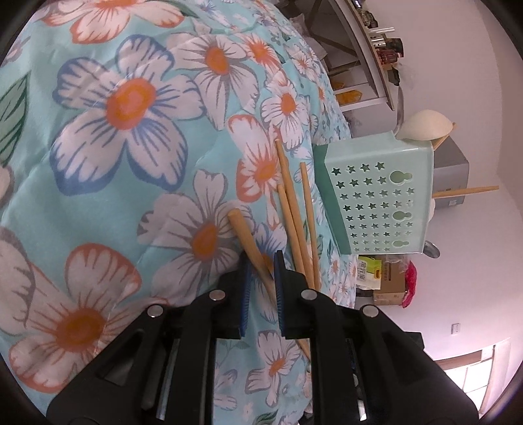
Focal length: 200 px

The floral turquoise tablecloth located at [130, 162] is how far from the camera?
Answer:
The camera is 2 in from the floral turquoise tablecloth located at [130, 162].
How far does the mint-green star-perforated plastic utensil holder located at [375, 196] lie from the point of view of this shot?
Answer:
Around 8 in.
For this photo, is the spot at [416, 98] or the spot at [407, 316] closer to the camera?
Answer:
The nearer one is the spot at [407, 316].
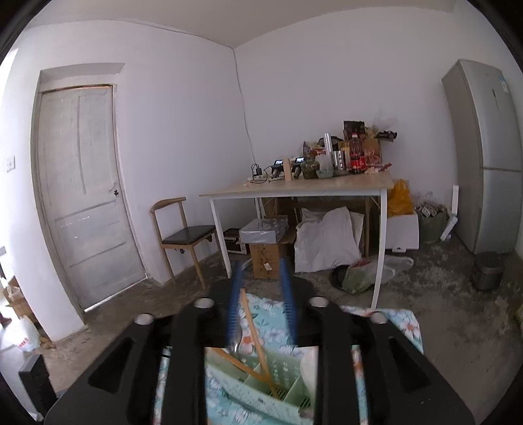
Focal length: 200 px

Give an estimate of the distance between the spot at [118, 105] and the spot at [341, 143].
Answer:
Looks like 80 in.
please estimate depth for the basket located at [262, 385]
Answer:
Approximately 8 in.
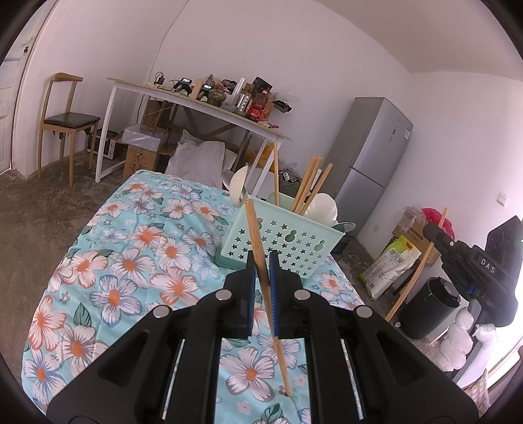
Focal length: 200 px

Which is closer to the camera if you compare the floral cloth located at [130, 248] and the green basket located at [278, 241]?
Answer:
The floral cloth is closer.
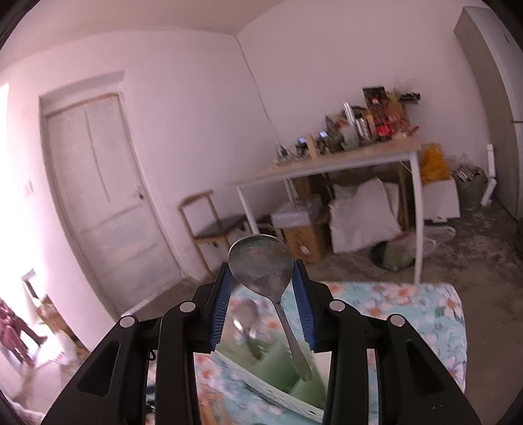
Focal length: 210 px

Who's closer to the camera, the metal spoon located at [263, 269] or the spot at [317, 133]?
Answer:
The nearer one is the metal spoon located at [263, 269].
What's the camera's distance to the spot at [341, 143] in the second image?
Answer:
Depth: 63 in.
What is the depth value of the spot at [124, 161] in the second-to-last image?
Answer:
Estimated at 55 in.
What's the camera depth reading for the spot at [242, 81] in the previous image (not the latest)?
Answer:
That's 52 in.
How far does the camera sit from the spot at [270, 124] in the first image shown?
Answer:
Estimated at 5 in.
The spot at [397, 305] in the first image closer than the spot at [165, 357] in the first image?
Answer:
nope
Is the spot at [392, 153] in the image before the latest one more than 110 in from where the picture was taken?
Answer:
nope
